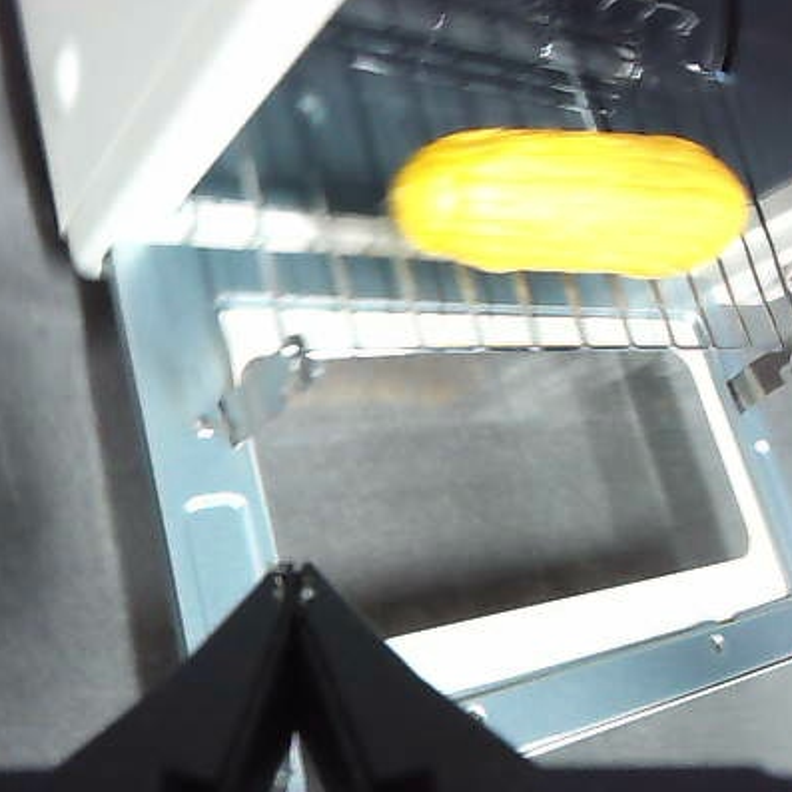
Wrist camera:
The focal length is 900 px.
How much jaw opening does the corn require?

Approximately 4.3 centimetres.

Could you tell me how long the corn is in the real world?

Approximately 11.8 centimetres.

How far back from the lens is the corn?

Approximately 27.1 centimetres.

